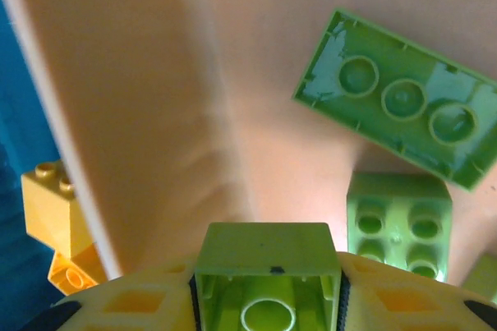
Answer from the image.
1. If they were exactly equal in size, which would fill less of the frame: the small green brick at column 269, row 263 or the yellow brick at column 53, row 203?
The yellow brick.
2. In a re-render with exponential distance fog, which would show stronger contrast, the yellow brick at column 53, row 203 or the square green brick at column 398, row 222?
The square green brick.
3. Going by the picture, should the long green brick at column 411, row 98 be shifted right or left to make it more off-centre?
Right.
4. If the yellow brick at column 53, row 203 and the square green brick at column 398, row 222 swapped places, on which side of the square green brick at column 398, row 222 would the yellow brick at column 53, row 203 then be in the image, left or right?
Right.
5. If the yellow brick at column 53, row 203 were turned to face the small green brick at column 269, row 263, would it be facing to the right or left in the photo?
Right.
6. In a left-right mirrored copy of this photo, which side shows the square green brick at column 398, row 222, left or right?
Left.
